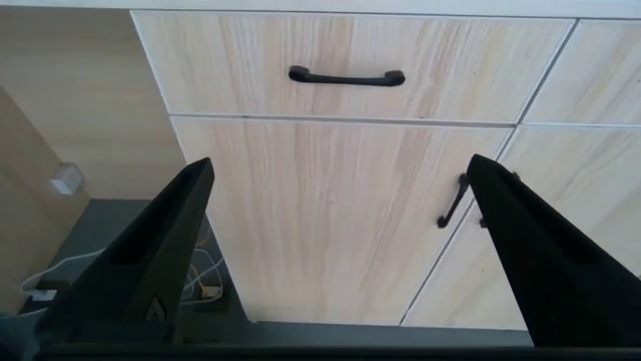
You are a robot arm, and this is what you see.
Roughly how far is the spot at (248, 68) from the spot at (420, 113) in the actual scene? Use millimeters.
225 millimetres
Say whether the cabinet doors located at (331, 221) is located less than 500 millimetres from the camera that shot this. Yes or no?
no
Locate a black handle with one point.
(347, 80)
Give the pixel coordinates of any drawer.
(250, 60)
